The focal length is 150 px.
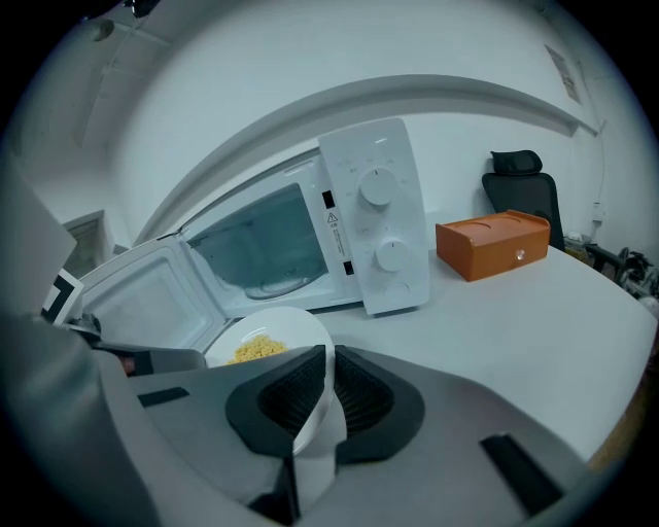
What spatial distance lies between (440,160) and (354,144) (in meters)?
0.916

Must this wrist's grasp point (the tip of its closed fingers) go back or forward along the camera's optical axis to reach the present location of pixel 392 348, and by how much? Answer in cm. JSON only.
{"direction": "forward", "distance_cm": 7.4}

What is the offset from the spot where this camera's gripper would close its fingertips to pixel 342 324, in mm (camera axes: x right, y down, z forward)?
(27, 43, 143)

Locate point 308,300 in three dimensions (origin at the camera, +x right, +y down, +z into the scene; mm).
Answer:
(-39, 59, 275)

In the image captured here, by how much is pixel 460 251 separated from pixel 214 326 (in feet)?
1.765

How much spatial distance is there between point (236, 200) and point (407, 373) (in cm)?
28.4

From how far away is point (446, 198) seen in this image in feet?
2.426

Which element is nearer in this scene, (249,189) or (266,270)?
(249,189)

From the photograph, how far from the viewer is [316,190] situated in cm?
19.3

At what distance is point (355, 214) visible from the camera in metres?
0.168

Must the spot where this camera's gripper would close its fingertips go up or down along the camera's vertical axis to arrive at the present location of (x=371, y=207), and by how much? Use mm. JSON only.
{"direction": "up", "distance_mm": 118}

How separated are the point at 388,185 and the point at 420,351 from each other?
0.634 feet

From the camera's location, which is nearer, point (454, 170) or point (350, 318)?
point (350, 318)

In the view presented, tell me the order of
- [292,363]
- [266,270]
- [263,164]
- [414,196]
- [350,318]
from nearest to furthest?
[292,363]
[414,196]
[263,164]
[350,318]
[266,270]

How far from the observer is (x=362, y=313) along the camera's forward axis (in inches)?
10.19

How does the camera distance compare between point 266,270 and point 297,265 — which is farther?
point 266,270

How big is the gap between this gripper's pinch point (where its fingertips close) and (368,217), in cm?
13.4

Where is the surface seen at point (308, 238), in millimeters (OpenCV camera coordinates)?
(-70, -93, 494)

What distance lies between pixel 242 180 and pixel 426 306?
0.342m

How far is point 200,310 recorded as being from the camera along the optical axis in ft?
0.904

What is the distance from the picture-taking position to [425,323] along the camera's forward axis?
0.195 meters

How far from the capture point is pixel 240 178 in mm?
193

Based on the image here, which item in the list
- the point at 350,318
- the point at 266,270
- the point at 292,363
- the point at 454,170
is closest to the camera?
the point at 292,363

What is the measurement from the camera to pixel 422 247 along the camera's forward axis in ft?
0.559

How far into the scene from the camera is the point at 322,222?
0.211 m

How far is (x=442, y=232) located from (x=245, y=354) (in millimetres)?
407

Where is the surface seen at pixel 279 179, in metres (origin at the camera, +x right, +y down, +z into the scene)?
(-0.069, -0.120, 0.191)
